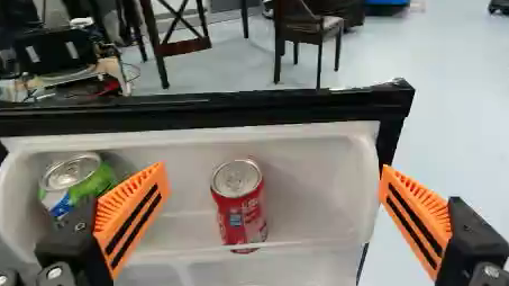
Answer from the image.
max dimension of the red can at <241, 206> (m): 0.091
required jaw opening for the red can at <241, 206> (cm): 5.0
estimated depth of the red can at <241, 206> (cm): 26.5
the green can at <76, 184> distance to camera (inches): 9.9
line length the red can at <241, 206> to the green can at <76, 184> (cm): 15.7
